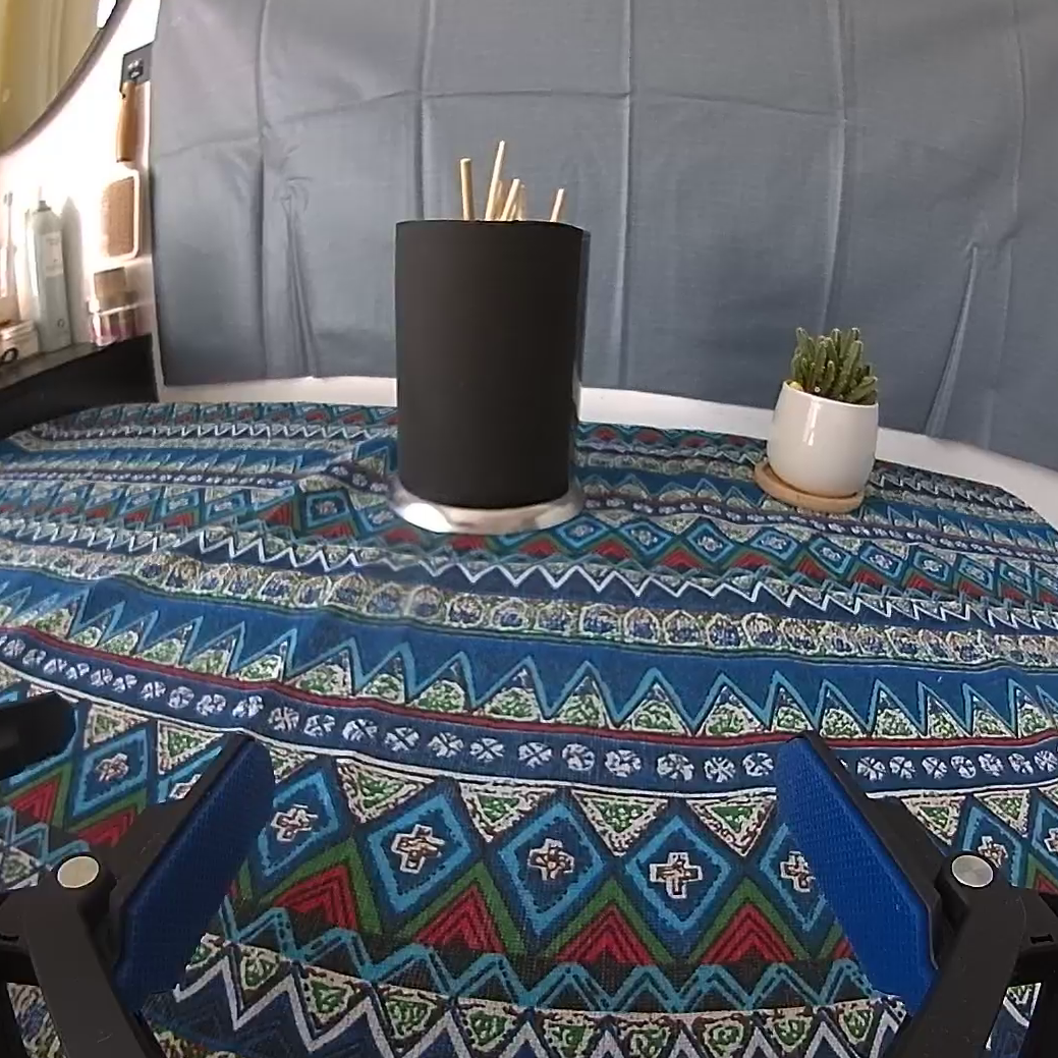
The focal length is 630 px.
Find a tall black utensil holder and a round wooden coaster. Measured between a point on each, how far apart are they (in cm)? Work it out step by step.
Tall black utensil holder: pixel (487, 296), depth: about 28.4 cm
Round wooden coaster: pixel (770, 481), depth: about 40.9 cm
Gap across the image: about 20.4 cm
Depth gap = 40.9 - 28.4 = 12.5 cm
Distance = sqrt(gap across the image^2 + depth gap^2) = sqrt(20.4^2 + 12.5^2) = 23.9 cm
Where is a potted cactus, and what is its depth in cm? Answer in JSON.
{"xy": [826, 421], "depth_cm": 36.5}
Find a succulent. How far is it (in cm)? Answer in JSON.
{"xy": [826, 366], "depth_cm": 36.9}
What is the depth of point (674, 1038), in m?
0.109
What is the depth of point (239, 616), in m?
0.256
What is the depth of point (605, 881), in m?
0.152
